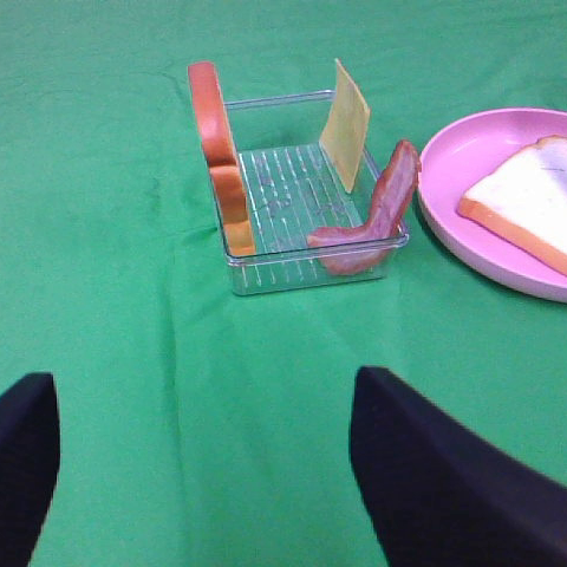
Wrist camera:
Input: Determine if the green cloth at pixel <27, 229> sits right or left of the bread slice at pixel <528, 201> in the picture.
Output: Left.
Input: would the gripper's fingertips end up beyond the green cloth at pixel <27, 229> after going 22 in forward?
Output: Yes.
